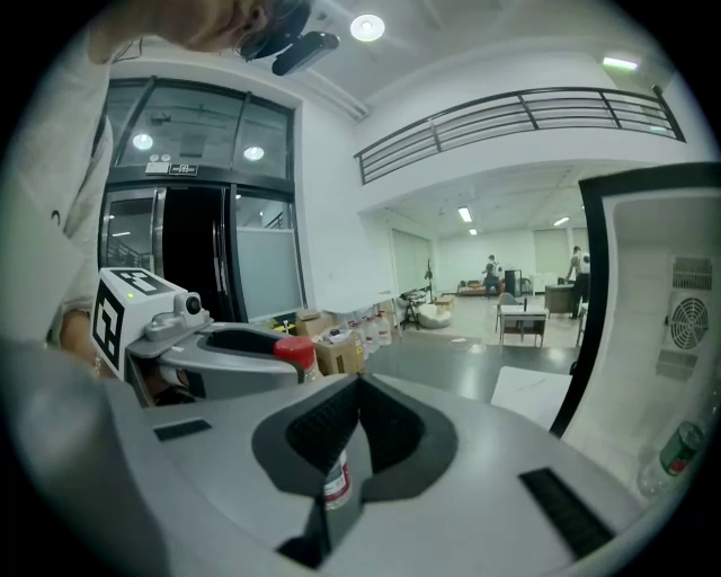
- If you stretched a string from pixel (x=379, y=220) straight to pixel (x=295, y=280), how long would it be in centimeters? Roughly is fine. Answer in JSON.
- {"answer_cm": 228}
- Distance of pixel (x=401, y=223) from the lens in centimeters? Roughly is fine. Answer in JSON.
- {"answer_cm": 445}
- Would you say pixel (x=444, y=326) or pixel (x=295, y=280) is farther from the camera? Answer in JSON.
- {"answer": "pixel (x=444, y=326)"}
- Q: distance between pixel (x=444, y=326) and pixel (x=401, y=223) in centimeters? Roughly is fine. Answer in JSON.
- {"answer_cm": 291}
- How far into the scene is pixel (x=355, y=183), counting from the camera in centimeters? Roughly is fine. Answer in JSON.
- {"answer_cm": 303}
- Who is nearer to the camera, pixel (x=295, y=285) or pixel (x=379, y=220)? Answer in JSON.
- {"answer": "pixel (x=295, y=285)"}
